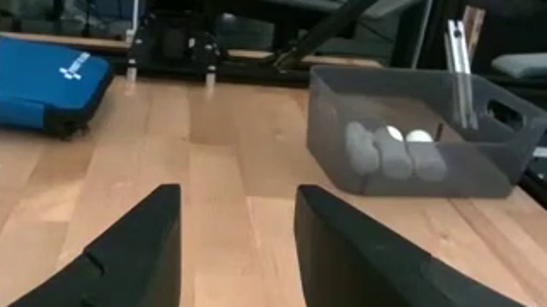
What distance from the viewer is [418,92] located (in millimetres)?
588

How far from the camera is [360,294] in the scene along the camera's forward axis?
0.256 ft

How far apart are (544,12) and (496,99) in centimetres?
23.9

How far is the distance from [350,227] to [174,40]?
2.223ft

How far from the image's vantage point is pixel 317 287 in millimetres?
95

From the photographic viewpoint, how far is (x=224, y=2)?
734 mm

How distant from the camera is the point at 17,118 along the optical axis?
1.666 ft

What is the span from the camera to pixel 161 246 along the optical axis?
0.08 metres

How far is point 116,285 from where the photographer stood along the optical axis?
0.216 feet

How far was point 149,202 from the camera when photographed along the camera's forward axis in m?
0.10

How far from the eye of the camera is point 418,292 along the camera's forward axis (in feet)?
0.23

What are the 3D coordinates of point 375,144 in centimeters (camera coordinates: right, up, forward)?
(8.5, 0.9, 49.5)

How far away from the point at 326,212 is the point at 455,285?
0.085 ft

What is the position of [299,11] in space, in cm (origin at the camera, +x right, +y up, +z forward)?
(3.5, 20.5, 79.5)

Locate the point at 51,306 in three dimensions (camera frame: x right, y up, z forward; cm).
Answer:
(-2.5, -1.7, 6.0)
